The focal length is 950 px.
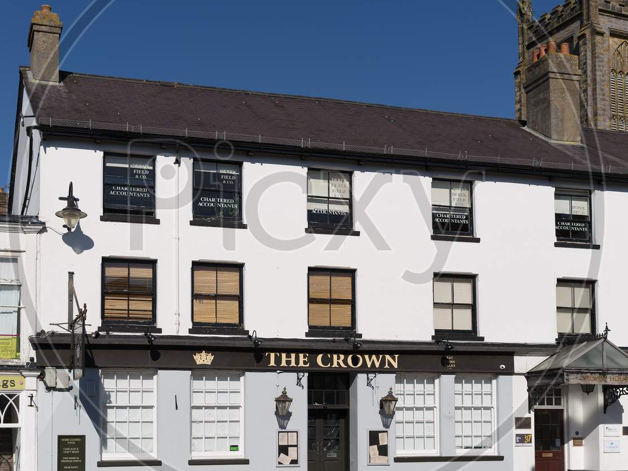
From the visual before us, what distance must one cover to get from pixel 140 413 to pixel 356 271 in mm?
6796

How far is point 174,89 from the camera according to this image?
92.3 feet

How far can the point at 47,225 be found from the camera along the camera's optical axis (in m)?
22.7

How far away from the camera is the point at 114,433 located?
2266 centimetres

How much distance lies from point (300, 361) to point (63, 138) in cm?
817

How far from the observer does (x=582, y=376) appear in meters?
25.8

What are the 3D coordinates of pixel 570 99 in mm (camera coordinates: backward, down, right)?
(-31247, -4498, 8471)

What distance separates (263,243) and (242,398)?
399cm

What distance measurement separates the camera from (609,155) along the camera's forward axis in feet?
99.3

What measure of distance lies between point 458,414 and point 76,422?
10.4 metres

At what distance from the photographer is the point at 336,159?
84.6 ft

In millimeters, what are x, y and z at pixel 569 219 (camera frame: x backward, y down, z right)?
(-28320, -491, 7620)

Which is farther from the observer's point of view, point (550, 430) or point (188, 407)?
point (550, 430)

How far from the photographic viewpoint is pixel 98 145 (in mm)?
23461

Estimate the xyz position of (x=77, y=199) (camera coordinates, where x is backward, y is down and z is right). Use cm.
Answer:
(-2291, -86, -573)

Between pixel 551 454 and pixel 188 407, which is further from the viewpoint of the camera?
pixel 551 454

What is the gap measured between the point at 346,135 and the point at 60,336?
387 inches

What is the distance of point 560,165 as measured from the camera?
27795 mm

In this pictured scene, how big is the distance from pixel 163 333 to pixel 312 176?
590cm

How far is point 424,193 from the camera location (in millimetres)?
26612
